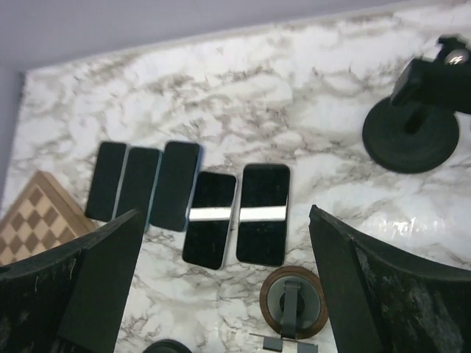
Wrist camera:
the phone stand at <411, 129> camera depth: 35.8 cm
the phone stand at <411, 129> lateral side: right
